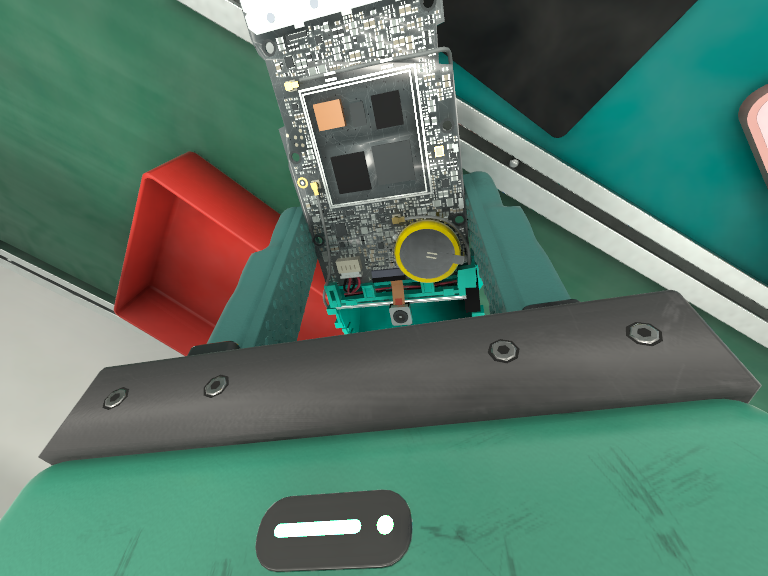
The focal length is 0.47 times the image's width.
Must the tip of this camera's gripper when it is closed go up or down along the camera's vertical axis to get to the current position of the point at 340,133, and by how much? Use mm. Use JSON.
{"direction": "up", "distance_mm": 22}

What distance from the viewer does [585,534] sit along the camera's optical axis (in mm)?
39

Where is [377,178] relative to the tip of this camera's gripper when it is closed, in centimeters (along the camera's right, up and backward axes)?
(-0.3, 0.8, 1.9)

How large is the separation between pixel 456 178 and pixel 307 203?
0.181ft

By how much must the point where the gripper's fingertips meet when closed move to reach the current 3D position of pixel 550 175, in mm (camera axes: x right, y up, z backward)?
(91, 32, -57)

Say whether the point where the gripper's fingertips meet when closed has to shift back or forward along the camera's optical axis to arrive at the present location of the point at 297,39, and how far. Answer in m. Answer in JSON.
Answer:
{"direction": "back", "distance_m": 0.036}

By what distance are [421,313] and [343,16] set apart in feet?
0.404

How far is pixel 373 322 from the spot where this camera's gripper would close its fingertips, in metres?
0.062

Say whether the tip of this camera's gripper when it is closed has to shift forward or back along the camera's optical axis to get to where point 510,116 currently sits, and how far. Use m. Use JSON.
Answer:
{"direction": "forward", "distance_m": 0.048}

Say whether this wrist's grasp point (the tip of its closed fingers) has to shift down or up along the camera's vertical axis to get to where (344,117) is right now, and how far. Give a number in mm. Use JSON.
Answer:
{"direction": "up", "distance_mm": 26}

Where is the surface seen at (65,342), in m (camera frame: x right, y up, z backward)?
(-0.411, -0.070, -0.480)

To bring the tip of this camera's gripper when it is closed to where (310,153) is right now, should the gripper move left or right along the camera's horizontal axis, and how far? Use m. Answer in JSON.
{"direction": "left", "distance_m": 0.026}

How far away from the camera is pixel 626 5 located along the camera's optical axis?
159mm

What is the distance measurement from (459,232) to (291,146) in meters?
0.067

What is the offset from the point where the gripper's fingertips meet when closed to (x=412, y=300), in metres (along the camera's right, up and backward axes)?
(0.011, -0.036, -0.004)

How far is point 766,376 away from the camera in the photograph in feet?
0.850

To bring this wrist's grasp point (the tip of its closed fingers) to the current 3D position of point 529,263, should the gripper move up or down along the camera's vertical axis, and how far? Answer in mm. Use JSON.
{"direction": "down", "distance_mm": 24}

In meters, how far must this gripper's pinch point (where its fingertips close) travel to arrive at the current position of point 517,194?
0.105

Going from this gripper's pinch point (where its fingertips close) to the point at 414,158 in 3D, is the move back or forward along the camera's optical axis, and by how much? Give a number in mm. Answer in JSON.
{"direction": "back", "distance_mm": 24}

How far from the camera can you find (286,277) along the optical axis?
118 millimetres
